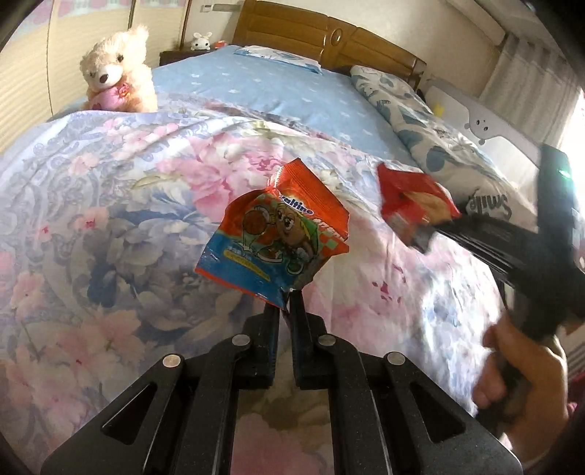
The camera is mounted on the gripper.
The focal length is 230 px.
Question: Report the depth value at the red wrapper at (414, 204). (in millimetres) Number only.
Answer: 156

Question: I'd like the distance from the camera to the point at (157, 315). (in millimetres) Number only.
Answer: 109

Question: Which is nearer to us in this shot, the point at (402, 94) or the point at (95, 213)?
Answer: point at (95, 213)

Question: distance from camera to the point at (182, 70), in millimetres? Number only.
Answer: 684

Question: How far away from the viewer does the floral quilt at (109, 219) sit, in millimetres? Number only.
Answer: 136

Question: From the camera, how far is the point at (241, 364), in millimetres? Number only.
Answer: 67

